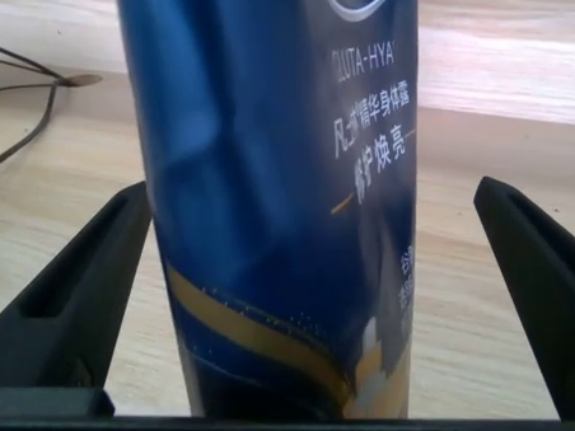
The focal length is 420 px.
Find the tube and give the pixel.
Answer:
[277,198]

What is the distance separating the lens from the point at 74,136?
0.391m

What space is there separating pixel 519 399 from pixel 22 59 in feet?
2.094

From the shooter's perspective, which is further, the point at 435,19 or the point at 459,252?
the point at 435,19

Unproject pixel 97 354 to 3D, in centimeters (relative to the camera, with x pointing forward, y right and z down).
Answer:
(8.3, -3.8, 2.8)

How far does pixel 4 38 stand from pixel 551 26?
0.633 metres

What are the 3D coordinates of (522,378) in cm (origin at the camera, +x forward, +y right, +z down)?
(18.3, 10.3, 7.2)

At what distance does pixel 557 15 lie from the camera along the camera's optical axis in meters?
0.339

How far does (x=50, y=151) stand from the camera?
0.364 meters

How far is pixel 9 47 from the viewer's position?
1.795 ft

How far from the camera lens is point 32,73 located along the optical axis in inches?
21.05

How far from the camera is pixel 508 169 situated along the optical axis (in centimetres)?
32.2

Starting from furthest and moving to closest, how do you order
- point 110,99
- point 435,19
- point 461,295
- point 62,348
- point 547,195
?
point 110,99, point 435,19, point 547,195, point 461,295, point 62,348

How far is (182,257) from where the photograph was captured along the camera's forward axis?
0.064 meters

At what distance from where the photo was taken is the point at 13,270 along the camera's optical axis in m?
0.241

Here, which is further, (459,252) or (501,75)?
(501,75)

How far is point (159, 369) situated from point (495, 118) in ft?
1.198

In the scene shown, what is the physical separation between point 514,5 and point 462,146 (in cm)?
12.4
